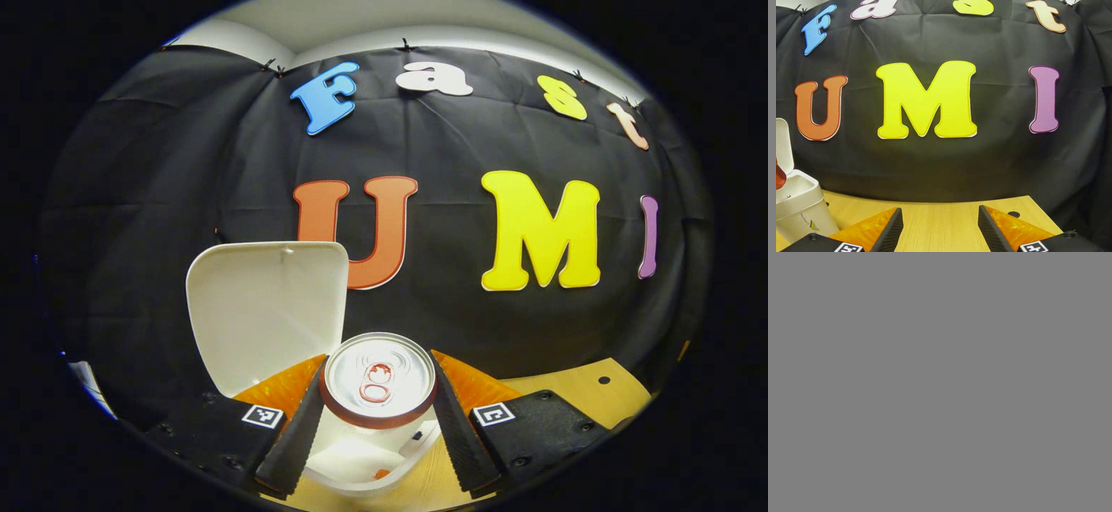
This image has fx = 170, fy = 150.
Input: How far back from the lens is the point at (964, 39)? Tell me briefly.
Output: Somewhere near 61.8 cm.
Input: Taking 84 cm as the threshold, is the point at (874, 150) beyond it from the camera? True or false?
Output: false
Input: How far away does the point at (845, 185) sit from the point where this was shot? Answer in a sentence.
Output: I'd estimate 66.8 cm.
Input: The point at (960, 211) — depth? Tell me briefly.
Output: Roughly 65.0 cm from the viewpoint.
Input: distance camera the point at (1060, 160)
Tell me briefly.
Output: Close to 67.7 cm.
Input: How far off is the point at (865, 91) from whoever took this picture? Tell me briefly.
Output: Roughly 61.8 cm from the viewpoint.
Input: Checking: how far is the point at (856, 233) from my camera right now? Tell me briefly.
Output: Roughly 8.2 cm.
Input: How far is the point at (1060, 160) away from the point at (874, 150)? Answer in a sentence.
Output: I get 89.9 cm.
